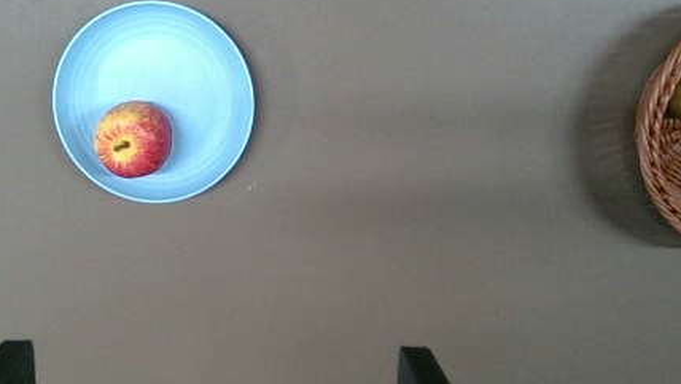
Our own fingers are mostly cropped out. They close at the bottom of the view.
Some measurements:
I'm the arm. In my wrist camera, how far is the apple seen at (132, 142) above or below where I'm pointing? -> Up: 3.2 cm.
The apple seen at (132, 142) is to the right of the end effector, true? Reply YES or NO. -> NO.
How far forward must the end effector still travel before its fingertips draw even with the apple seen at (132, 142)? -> 41.3 cm.
